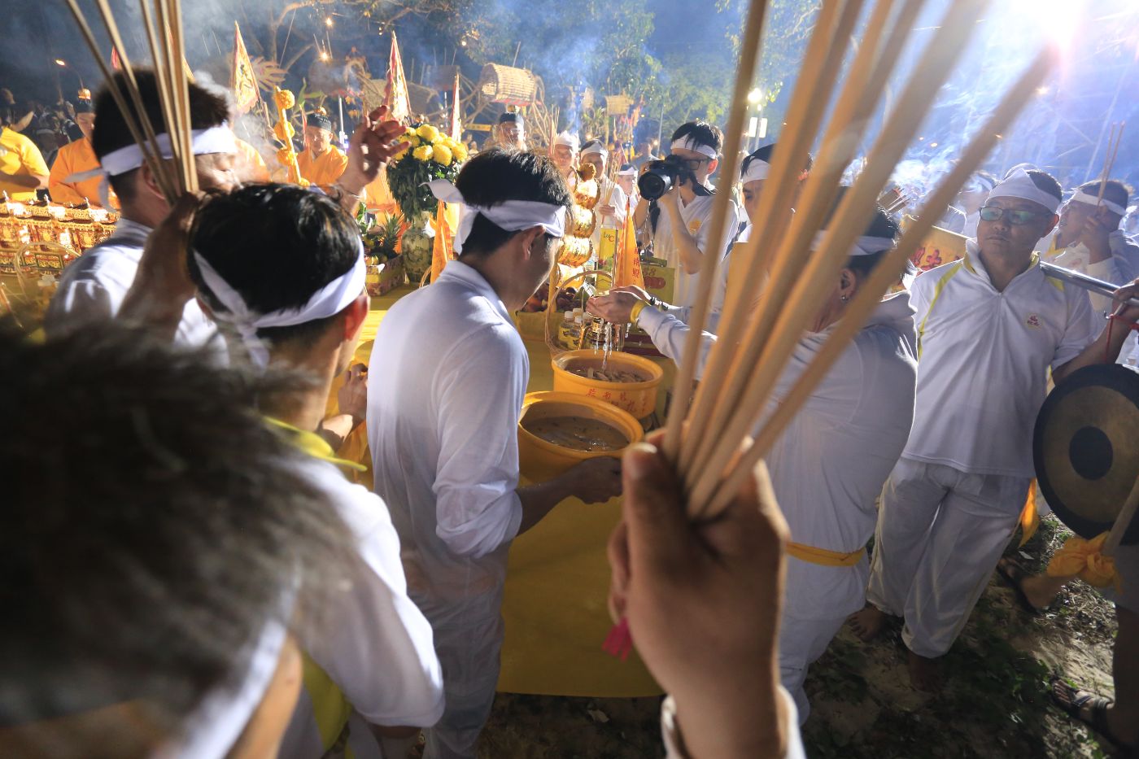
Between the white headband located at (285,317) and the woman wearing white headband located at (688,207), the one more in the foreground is the white headband.
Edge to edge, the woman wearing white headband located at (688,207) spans 0.5 m.
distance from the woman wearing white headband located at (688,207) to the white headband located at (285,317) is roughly 2.4 m
